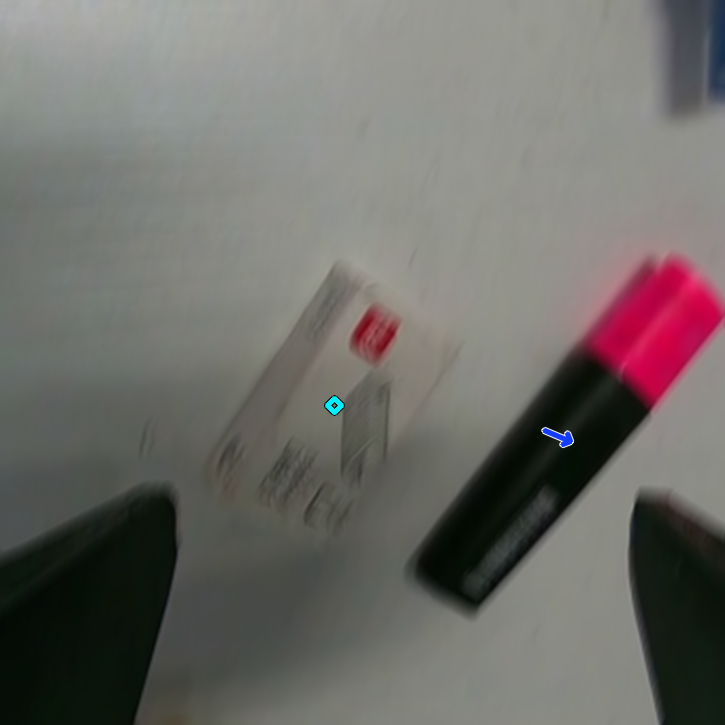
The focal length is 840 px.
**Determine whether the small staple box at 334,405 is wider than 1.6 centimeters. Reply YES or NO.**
YES

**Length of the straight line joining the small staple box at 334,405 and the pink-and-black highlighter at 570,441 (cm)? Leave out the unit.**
6.8

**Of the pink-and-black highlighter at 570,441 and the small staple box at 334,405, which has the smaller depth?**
small staple box

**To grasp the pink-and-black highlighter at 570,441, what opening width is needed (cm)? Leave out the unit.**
2.5

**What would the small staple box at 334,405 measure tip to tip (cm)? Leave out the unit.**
5.3

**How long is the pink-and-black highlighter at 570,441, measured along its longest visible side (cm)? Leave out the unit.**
10.5

